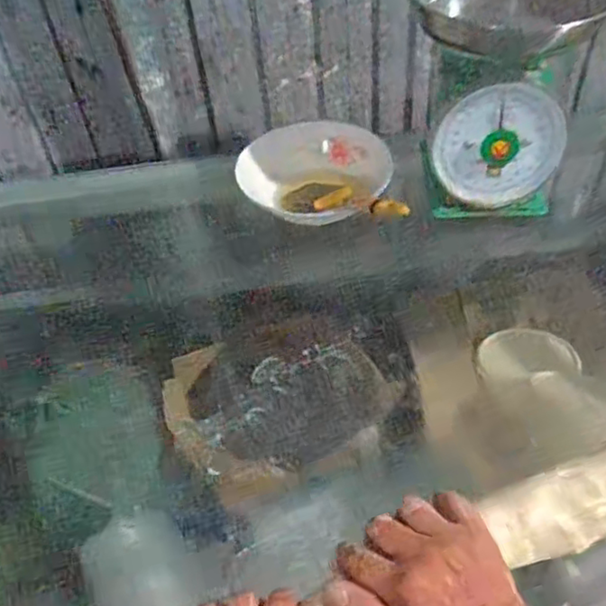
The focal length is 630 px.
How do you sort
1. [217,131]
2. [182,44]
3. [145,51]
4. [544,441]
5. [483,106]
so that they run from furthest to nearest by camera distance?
[544,441] → [217,131] → [182,44] → [145,51] → [483,106]

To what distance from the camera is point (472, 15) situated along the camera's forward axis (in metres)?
0.634

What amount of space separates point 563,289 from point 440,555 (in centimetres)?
90.0

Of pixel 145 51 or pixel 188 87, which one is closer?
pixel 145 51

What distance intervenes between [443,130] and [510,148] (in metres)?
0.071

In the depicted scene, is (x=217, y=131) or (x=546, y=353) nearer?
(x=217, y=131)

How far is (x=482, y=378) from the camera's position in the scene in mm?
1172

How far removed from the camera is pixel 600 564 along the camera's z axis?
1046mm

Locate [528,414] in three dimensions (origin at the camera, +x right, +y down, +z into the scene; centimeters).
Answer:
(40.3, 19.9, 112.6)

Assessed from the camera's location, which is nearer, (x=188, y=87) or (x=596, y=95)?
(x=188, y=87)

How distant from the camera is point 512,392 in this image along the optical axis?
1.140 m

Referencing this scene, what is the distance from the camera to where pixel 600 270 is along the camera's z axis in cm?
112.0

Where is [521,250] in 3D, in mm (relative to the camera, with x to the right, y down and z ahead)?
(413, -100, 1191)

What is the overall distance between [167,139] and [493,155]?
1.565 feet

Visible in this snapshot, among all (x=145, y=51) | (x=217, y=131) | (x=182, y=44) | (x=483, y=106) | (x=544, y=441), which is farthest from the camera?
(x=544, y=441)

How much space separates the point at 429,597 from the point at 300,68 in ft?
2.663

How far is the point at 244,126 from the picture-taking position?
1.011m

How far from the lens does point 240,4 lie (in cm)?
89.3

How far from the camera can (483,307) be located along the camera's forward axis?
4.037 feet

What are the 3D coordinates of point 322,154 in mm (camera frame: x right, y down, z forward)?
(23, -177, 751)

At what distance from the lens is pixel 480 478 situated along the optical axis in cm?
118.3

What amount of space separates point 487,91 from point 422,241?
0.620 m

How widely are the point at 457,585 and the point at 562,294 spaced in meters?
0.904
